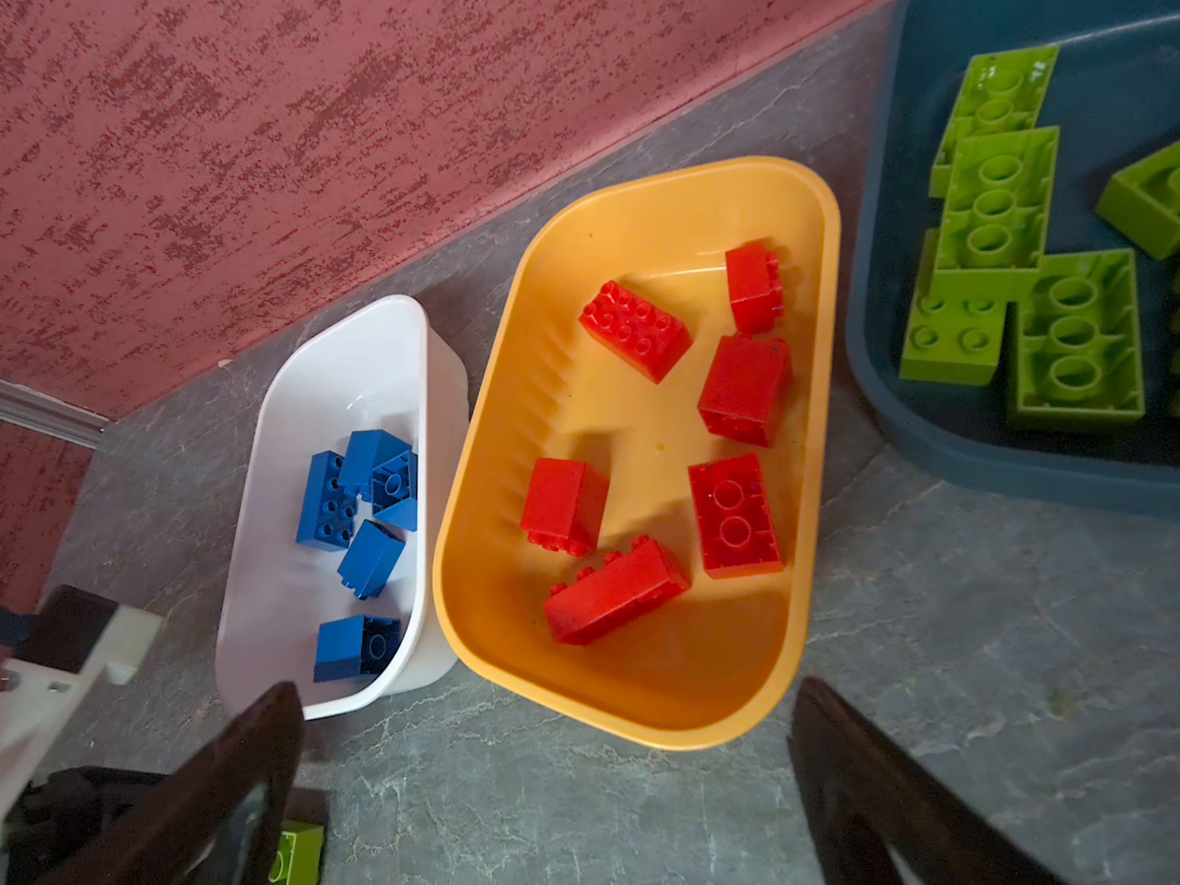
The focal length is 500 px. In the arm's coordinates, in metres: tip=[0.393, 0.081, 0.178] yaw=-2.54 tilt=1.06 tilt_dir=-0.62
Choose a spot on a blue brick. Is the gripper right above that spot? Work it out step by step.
Blue brick: pixel (328, 508)
Where the gripper would land: (689, 714)
Gap right in the picture ≈ -0.251 m
Gap up in the picture ≈ 0.126 m
Picture right, in the arm's axes = (cos(yaw), sin(yaw)) = (cos(-2.54), sin(-2.54)) = (-0.824, -0.566)
Picture up, in the arm's axes = (-sin(yaw), cos(yaw)) = (0.566, -0.824)
Move = gap right × picture right + gap up × picture up = -0.251 × (-0.824, -0.566) + 0.126 × (0.566, -0.824) = (0.278, 0.038) m
Goal = tip + move = (0.393, 0.081) + (0.278, 0.038) = (0.671, 0.119) m
Length of the move = √(0.278² + 0.038²) = 0.281 m
Lined up (within 0.02 m)? 0.281 ≥ 0.02, so no
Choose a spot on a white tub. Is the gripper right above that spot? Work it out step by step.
White tub: pixel (377, 373)
Where the gripper would land: (689, 714)
Gap right in the picture ≈ -0.229 m
Gap up in the picture ≈ 0.232 m
Picture right, in the arm's axes = (cos(yaw), sin(yaw)) = (cos(-2.54), sin(-2.54)) = (-0.824, -0.566)
Picture up, in the arm's axes = (-sin(yaw), cos(yaw)) = (0.566, -0.824)
Move = gap right × picture right + gap up × picture up = -0.229 × (-0.824, -0.566) + 0.232 × (0.566, -0.824) = (0.320, -0.062) m
Goal = tip + move = (0.393, 0.081) + (0.320, -0.062) = (0.713, 0.019) m
Length of the move = √(0.320² + (-0.062)²) = 0.326 m
Lined up (within 0.02 m)? 0.326 ≥ 0.02, so no
